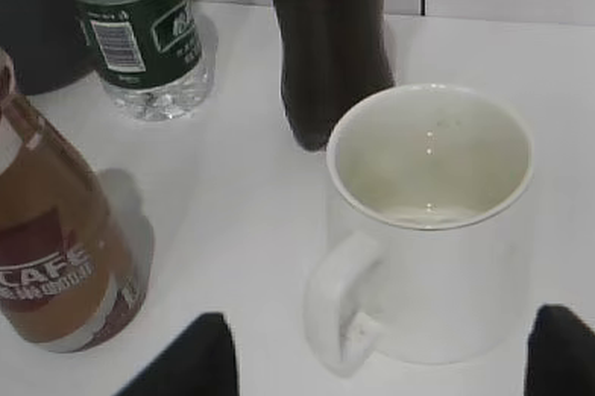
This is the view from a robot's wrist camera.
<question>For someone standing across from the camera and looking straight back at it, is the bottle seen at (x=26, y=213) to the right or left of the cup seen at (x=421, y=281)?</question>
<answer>right</answer>
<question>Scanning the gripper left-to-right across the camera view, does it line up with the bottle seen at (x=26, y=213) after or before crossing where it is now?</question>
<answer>before</answer>
